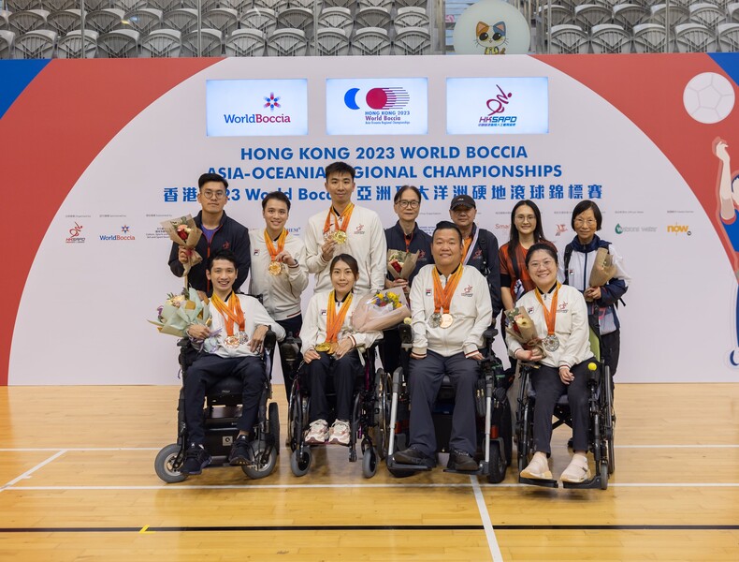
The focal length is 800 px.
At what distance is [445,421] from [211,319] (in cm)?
134

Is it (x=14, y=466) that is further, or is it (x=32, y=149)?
(x=32, y=149)

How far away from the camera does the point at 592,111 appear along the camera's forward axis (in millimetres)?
6836

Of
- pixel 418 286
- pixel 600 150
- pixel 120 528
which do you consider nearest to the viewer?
pixel 120 528

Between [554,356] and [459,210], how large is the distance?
41.3 inches

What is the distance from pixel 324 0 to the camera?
752cm

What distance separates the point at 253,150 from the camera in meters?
6.89

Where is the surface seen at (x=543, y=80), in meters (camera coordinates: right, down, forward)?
(1.50, -1.72, 6.86)

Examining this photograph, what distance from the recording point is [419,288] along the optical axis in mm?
4281

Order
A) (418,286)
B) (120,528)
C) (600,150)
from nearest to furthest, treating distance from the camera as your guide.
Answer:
(120,528) → (418,286) → (600,150)

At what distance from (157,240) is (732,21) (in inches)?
217

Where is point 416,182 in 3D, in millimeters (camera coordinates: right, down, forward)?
(404, -844, 6832)

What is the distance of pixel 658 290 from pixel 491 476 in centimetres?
354

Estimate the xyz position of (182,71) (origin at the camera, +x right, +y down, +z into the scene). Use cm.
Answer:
(-162, -181, 691)

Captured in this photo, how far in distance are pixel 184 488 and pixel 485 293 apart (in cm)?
184

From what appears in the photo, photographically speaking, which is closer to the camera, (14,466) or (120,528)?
(120,528)

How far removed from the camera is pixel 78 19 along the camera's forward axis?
7301 millimetres

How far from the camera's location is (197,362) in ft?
13.4

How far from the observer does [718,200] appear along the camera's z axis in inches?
268

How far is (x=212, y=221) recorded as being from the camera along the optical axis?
460cm

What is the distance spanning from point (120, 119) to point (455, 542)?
16.8 ft

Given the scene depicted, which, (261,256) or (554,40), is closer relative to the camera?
(261,256)

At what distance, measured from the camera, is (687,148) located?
6.83 m
